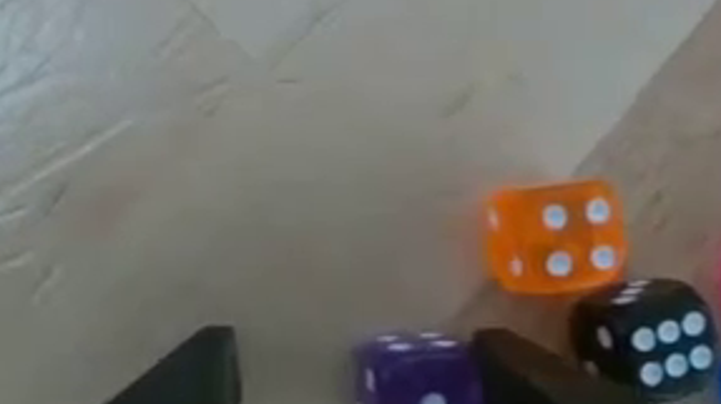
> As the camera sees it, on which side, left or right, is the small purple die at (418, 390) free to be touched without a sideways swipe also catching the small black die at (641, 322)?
Left.
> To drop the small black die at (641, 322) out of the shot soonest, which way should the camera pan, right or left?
Left.
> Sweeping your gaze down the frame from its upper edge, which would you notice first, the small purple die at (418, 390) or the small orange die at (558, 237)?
The small orange die.
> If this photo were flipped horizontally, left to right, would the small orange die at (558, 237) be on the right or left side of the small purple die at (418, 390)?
Left.
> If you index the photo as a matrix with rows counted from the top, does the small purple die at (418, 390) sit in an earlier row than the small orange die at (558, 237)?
No.
